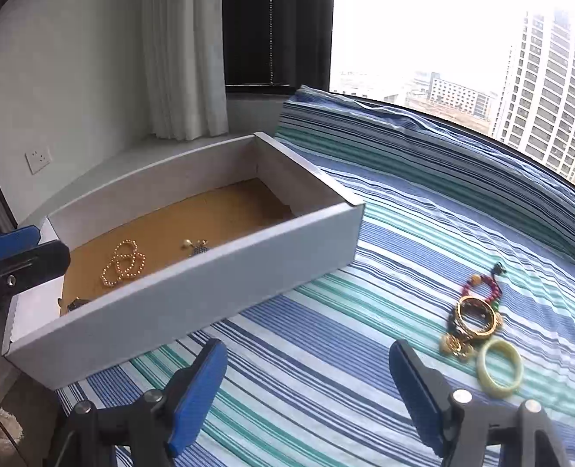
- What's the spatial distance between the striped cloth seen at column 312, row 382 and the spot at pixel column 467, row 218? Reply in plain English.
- As the crow flies, the striped cloth seen at column 312, row 382 to the spot at pixel column 467, row 218 is 0.444 metres.
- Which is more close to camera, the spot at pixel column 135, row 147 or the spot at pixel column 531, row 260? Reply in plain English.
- When the spot at pixel column 135, row 147 and the spot at pixel column 531, row 260 are compared by distance to the camera, the closer is the spot at pixel column 531, row 260.
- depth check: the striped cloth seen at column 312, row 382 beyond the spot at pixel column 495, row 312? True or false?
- false
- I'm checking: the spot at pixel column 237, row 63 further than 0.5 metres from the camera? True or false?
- true
